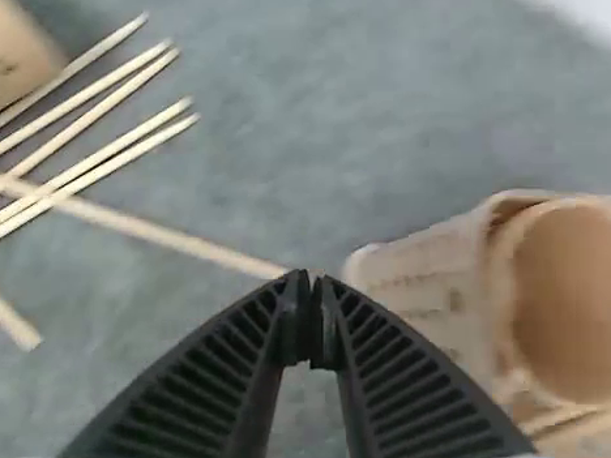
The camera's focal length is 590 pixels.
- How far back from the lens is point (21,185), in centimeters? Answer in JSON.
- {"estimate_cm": 32.1}
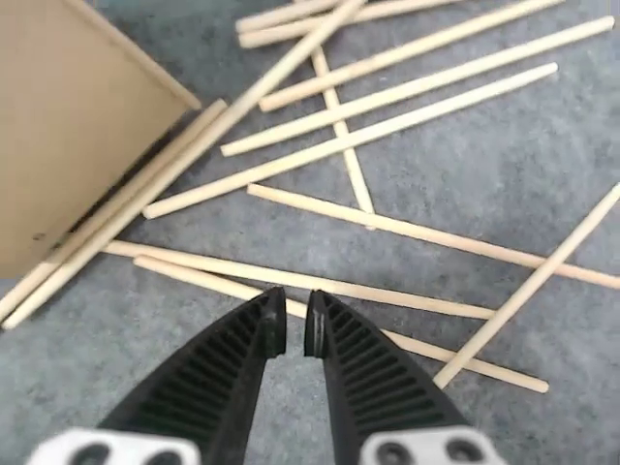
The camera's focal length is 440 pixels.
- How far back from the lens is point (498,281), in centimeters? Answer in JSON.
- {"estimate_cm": 20.6}
